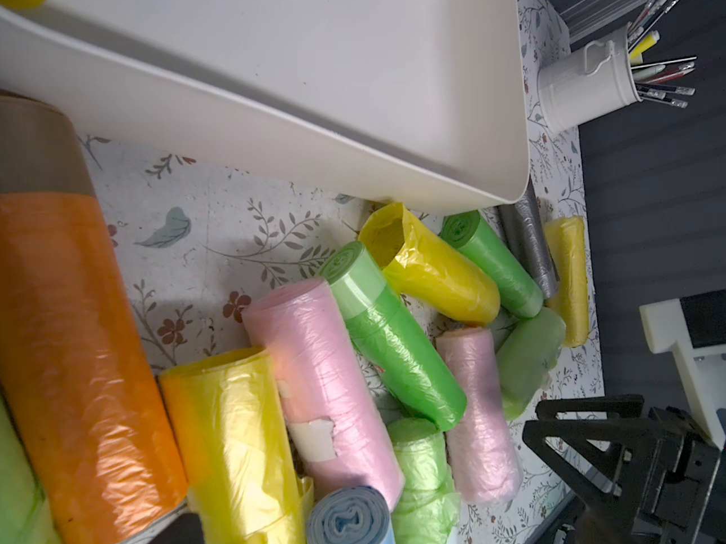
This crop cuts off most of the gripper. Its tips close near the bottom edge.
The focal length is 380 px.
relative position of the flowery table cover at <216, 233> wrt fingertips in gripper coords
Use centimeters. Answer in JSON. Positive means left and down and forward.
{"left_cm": 9.3, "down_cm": -3.2, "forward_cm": 14.1}

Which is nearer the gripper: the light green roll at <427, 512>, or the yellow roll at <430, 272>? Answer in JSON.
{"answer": "light green roll"}

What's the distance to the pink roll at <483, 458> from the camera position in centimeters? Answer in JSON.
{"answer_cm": 30.5}

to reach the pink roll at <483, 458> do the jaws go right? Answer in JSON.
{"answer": true}

